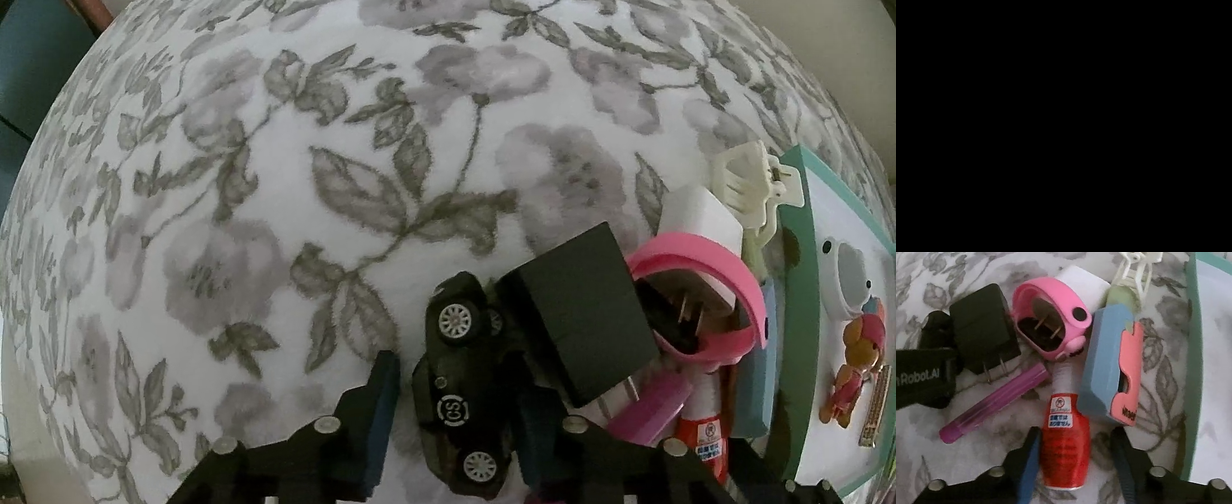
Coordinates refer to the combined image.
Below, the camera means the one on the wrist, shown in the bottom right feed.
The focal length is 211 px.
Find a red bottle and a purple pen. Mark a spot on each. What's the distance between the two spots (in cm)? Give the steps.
Red bottle: at (1066, 444), depth: about 10.4 cm
Purple pen: at (999, 403), depth: about 12.4 cm
Difference in the image plane: about 4.6 cm
Depth difference = 12.4 - 10.4 = 2.0 cm
Distance = sqrt(difference in the image plane^2 + depth difference^2) = sqrt(4.6^2 + 2.0^2) = 5.0 cm
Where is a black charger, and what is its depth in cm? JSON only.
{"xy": [984, 328], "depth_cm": 12.4}
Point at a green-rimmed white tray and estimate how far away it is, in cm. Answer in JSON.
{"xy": [1194, 342], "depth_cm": 13.0}
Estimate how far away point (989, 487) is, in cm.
6.7
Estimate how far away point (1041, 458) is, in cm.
10.9
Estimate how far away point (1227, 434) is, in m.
0.119
